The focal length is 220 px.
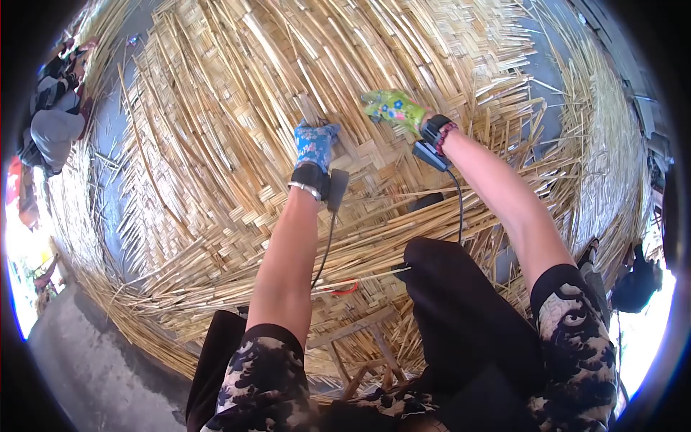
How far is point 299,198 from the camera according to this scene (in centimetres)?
30.9

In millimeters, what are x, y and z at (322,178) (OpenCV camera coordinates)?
(-32, -71, 353)

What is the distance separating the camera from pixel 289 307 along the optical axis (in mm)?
236

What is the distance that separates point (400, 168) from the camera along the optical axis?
1.523 ft

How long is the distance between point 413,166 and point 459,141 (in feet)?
0.680

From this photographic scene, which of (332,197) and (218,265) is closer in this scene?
(332,197)

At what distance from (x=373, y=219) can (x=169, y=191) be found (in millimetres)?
579

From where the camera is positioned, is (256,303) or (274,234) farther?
(274,234)

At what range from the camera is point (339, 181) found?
352 millimetres

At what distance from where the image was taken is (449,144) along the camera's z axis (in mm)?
271

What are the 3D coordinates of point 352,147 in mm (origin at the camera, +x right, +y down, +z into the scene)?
(21, -153, 441)

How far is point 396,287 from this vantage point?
22.94 inches

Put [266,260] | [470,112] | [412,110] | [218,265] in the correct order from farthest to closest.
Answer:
[218,265] → [470,112] → [412,110] → [266,260]

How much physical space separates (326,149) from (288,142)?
4.66 inches

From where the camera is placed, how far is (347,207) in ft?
1.617

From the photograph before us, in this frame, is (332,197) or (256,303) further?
(332,197)

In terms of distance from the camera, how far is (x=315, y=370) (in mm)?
762

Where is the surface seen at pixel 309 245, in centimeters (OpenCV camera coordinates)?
(-4.5, 3.2, 30.1)

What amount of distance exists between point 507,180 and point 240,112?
1.739ft

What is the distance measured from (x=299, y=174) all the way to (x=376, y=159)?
0.203 metres

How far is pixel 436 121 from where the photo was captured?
0.280 metres

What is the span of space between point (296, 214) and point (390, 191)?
0.855ft

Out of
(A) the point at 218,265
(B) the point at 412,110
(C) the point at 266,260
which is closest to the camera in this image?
(C) the point at 266,260
